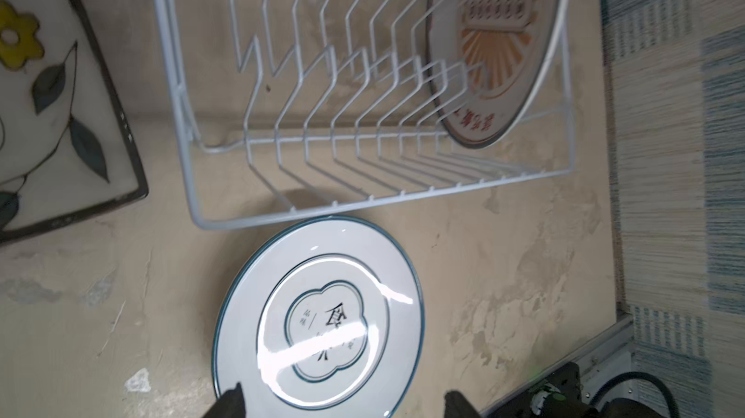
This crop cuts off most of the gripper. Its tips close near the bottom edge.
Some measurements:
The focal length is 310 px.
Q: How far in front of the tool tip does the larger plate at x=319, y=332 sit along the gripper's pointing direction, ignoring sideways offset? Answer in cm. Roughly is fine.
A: ~15 cm.
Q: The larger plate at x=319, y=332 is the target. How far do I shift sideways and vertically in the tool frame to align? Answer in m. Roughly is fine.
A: Left 0.02 m, down 0.12 m.
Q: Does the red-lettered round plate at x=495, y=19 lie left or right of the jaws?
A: Right.
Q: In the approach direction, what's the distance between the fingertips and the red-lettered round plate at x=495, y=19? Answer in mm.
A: ~235 mm.
